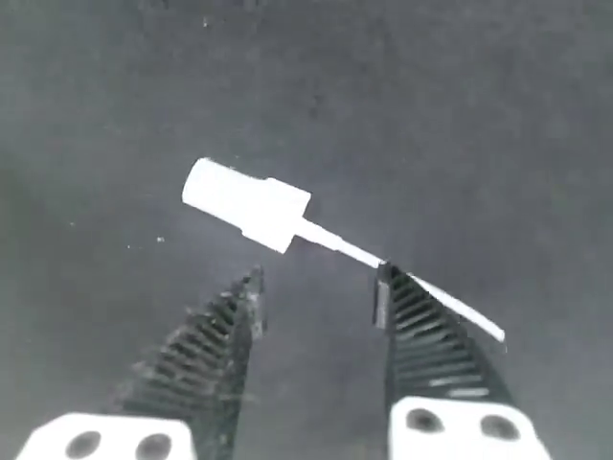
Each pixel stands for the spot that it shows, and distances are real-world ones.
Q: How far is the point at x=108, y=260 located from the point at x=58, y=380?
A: approx. 7.4 cm
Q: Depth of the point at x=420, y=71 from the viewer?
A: approx. 13.6 cm
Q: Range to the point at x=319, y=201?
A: approx. 15.6 cm
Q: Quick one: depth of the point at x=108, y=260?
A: approx. 17.3 cm
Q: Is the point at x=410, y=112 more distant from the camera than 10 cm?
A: yes
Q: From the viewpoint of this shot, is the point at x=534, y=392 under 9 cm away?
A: no
